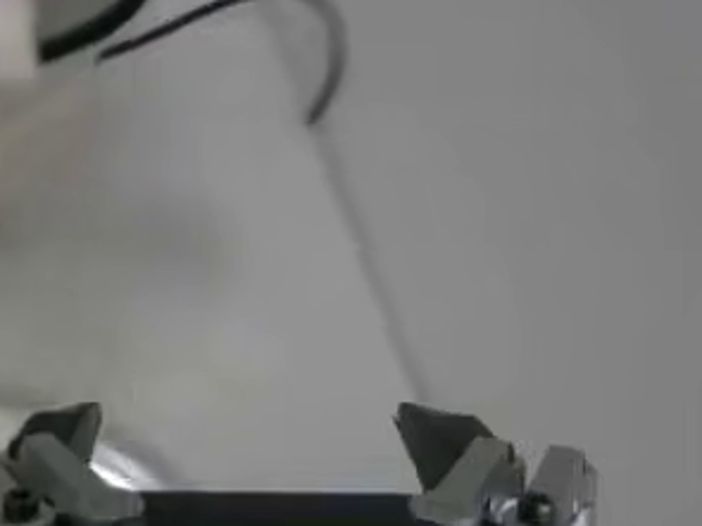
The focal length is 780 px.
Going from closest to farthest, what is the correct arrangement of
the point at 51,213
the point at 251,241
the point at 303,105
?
1. the point at 51,213
2. the point at 251,241
3. the point at 303,105

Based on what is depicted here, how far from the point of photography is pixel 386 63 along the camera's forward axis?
581 millimetres

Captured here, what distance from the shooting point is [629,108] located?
0.428 metres

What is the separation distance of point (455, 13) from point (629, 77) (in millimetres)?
148

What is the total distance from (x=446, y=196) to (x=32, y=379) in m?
0.303

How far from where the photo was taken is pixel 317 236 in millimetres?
486

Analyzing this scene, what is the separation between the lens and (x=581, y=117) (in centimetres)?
45.4

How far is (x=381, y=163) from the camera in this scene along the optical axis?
1.773 feet

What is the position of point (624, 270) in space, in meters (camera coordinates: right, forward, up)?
(0.138, 0.431, -0.003)

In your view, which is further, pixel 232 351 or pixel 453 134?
pixel 453 134

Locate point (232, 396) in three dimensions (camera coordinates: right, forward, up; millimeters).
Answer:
(-64, 413, -71)

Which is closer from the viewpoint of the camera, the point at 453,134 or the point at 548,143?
the point at 548,143

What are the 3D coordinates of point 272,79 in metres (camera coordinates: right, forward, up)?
(-0.054, 0.519, 0.123)

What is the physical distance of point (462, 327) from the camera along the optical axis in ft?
1.702

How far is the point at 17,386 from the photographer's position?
1.145 feet

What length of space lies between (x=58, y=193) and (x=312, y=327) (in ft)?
0.538

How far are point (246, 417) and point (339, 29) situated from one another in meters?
0.305

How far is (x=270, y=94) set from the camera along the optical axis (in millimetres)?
513

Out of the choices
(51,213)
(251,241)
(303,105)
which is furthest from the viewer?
(303,105)

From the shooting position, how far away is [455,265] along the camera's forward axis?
536 millimetres

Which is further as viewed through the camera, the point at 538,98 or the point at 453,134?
the point at 453,134

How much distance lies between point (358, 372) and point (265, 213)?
10.9cm

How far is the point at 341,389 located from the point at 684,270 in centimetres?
18.4
